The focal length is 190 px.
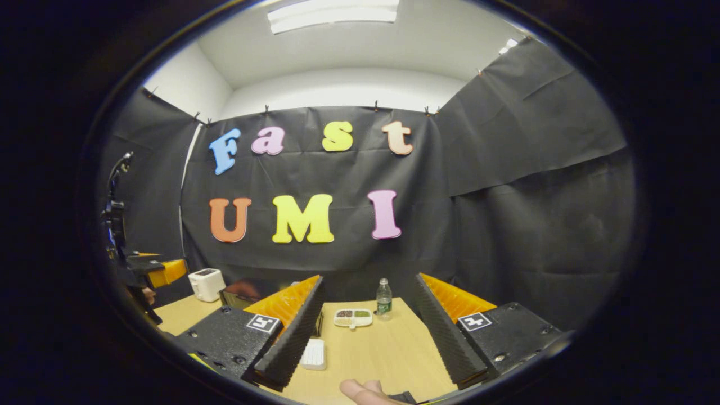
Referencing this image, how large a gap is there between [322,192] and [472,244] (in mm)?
955

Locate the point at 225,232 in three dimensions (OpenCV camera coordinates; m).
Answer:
(-0.828, 0.176, 0.858)

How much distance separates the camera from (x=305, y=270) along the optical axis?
36.48 inches

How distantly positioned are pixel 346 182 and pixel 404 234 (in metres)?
0.506

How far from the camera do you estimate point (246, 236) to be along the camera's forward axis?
895mm

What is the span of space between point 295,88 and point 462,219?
1.742 metres

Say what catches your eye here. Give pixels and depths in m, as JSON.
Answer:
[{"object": "food tray", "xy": [352, 317], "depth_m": 0.637}]

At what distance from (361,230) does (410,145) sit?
736 millimetres

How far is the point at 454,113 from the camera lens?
962 mm

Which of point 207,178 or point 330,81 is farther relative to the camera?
point 330,81

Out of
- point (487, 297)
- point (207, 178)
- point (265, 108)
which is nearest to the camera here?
point (487, 297)

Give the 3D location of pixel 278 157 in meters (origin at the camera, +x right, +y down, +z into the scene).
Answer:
(-0.543, -0.355, 1.045)

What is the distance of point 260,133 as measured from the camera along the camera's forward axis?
3.333ft

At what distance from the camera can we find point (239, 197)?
0.932 metres

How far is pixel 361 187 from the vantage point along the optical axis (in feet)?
3.601

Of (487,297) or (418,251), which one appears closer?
(487,297)

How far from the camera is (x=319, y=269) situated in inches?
37.16

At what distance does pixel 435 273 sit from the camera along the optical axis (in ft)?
3.344
